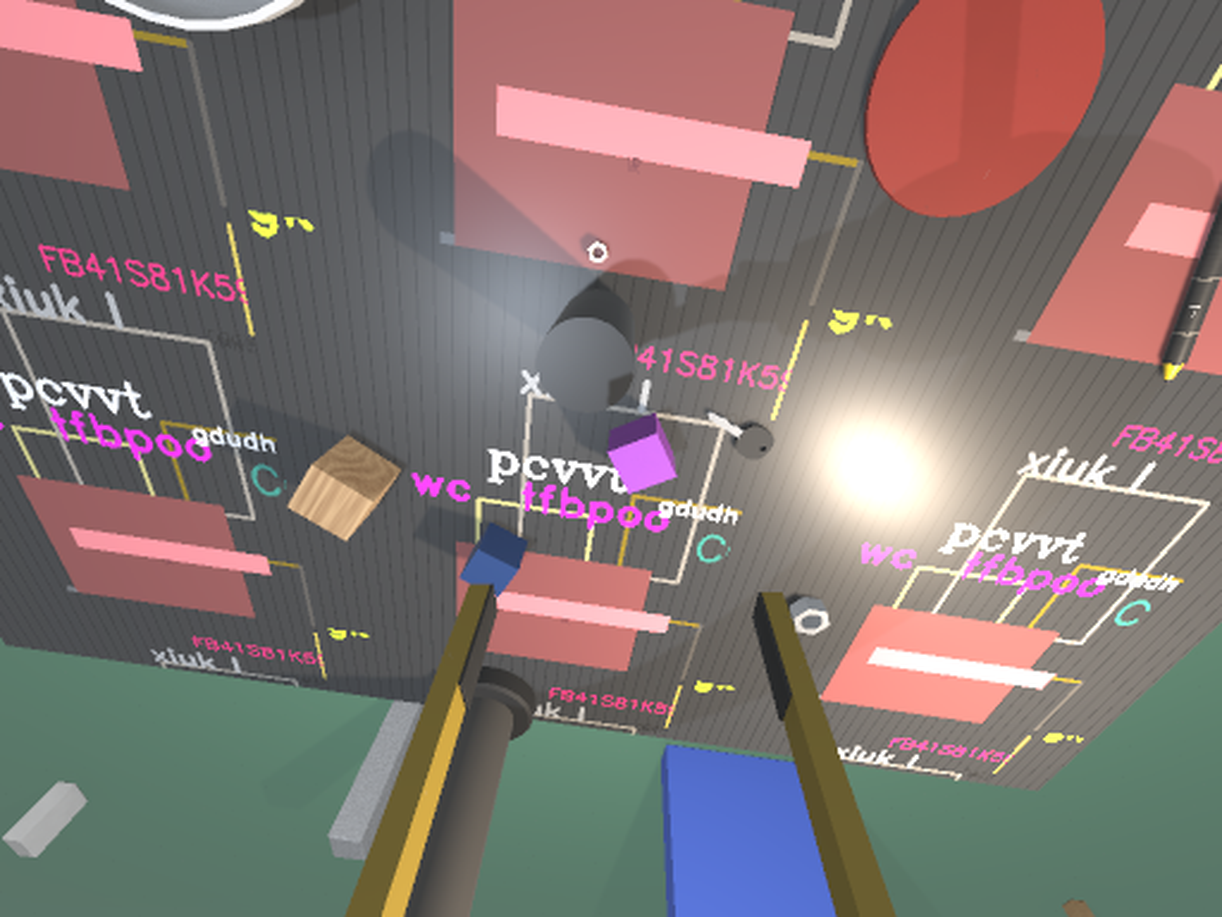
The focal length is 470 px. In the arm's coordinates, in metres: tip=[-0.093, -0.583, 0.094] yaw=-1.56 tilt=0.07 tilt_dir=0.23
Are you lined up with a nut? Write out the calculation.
Nut: at (810, 622)
Spot straight below the gripper: (631, 382)
Offset right in the picture ≈ 0.152 m
Offset up in the picture ≈ -0.199 m
Picture right, in the arm's axes = (cos(yaw), sin(yaw)) = (cos(-1.56), sin(-1.56)) = (0.011, -1.000)
Picture up, in the arm's axes = (-sin(yaw), cos(yaw)) = (1.000, 0.011)
Move = offset right · picture right + offset up · picture up = 0.152 · (0.011, -1.000) + (-0.199) · (1.000, 0.011) = (-0.197, -0.154) m
New position = tip + move = (-0.093, -0.583) + (-0.197, -0.154) = (-0.290, -0.737) m
Length of the move = √((-0.197)² + (-0.154)²) = 0.250 m
Lined up (within 0.02 m)? 0.250 ≥ 0.02, so no
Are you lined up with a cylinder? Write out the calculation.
Cylinder: at (588, 352)
Spot straight below the gripper: (631, 382)
Offset right in the picture ≈ -0.021 m
Offset up in the picture ≈ 0.041 m
Picture right, in the arm's axes = (cos(yaw), sin(yaw)) = (cos(-1.56), sin(-1.56)) = (0.011, -1.000)
Picture up, in the arm's axes = (-sin(yaw), cos(yaw)) = (1.000, 0.011)
Move = offset right · picture right + offset up · picture up = -0.021 · (0.011, -1.000) + 0.041 · (1.000, 0.011) = (0.041, 0.021) m
New position = tip + move = (-0.093, -0.583) + (0.041, 0.021) = (-0.052, -0.562) m
Length of the move = √(0.041² + 0.021²) = 0.046 m
Lined up (within 0.02 m)? 0.046 ≥ 0.02, so no
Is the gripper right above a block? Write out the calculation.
Block: at (640, 452)
Spot straight below the gripper: (631, 382)
Offset right in the picture ≈ 0.007 m
Offset up in the picture ≈ -0.033 m
Picture right, in the arm's axes = (cos(yaw), sin(yaw)) = (cos(-1.56), sin(-1.56)) = (0.011, -1.000)
Picture up, in the arm's axes = (-sin(yaw), cos(yaw)) = (1.000, 0.011)
Move = offset right · picture right + offset up · picture up = 0.007 · (0.011, -1.000) + (-0.033) · (1.000, 0.011) = (-0.033, -0.007) m
New position = tip + move = (-0.093, -0.583) + (-0.033, -0.007) = (-0.126, -0.590) m
Length of the move = √((-0.033)² + (-0.007)²) = 0.034 m
Lined up (within 0.02 m)? 0.034 ≥ 0.02, so no
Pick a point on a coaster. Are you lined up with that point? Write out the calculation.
Coaster: at (979, 99)
Spot straight below the gripper: (631, 382)
Offset right in the picture ≈ 0.161 m
Offset up in the picture ≈ 0.146 m
Picture right, in the arm's axes = (cos(yaw), sin(yaw)) = (cos(-1.56), sin(-1.56)) = (0.011, -1.000)
Picture up, in the arm's axes = (-sin(yaw), cos(yaw)) = (1.000, 0.011)
Move = offset right · picture right + offset up · picture up = 0.161 · (0.011, -1.000) + 0.146 · (1.000, 0.011) = (0.148, -0.159) m
New position = tip + move = (-0.093, -0.583) + (0.148, -0.159) = (0.055, -0.742) m
Length of the move = √(0.148² + (-0.159)²) = 0.217 m
Lined up (within 0.02 m)? 0.217 ≥ 0.02, so no
